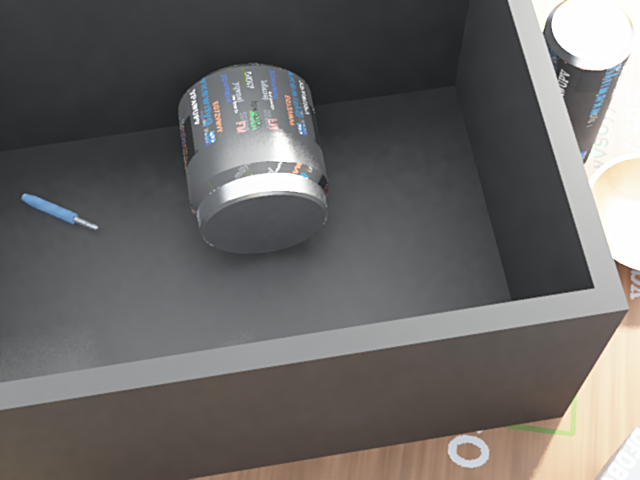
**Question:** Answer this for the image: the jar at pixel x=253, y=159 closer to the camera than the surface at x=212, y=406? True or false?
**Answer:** false

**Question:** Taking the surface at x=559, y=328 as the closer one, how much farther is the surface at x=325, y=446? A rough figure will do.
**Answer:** 11 centimeters

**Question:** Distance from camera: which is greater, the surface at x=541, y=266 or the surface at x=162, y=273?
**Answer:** the surface at x=162, y=273

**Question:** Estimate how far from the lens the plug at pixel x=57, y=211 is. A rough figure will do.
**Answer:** 74 centimeters

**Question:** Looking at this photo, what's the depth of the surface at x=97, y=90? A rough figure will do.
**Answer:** 73 centimeters

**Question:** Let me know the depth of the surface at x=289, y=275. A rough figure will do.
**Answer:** 73 centimeters

